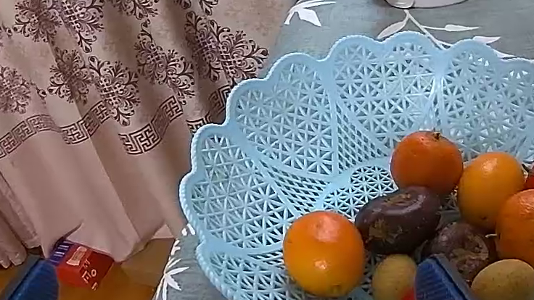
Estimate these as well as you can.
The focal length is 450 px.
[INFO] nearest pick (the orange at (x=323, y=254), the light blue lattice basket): The orange
